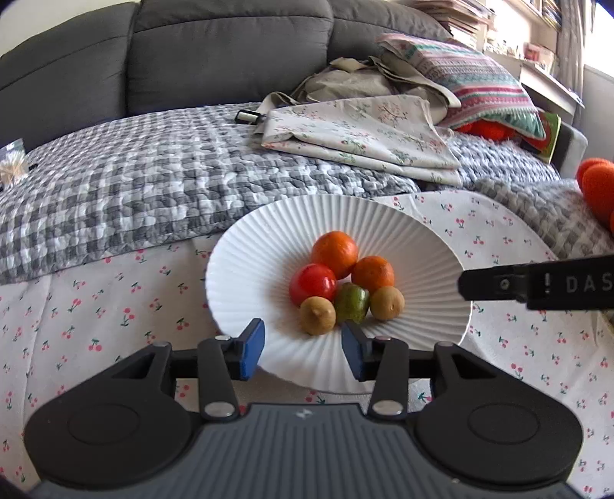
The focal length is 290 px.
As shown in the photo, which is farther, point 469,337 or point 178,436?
point 469,337

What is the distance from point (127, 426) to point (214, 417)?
21mm

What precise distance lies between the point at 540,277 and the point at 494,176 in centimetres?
47.6

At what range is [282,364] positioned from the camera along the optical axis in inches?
6.44

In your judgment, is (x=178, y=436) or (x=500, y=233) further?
(x=500, y=233)

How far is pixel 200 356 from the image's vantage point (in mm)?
86

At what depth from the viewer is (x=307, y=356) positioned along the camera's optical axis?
0.177 meters

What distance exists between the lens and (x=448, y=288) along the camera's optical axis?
218mm

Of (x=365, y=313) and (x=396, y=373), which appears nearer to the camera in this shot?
(x=396, y=373)

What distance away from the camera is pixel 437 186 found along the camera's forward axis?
0.379m

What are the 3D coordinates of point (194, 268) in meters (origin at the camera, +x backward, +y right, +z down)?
(-0.262, -0.104, 0.010)

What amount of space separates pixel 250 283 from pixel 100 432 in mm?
185

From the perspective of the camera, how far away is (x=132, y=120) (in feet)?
1.791

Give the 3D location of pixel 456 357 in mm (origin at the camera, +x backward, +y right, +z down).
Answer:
(-82, 51, 33)

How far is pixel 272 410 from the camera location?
0.198ft

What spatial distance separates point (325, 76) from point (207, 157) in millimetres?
440

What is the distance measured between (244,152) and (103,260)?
220mm

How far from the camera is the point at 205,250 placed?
278 mm

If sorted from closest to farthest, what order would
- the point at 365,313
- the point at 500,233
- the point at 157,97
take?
the point at 365,313, the point at 500,233, the point at 157,97

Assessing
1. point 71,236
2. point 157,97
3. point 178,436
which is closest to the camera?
point 178,436

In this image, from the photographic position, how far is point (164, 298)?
0.235 metres

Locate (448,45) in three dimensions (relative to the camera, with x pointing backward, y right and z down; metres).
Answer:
(-0.527, 0.388, -0.566)

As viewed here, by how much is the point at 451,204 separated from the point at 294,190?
0.213m
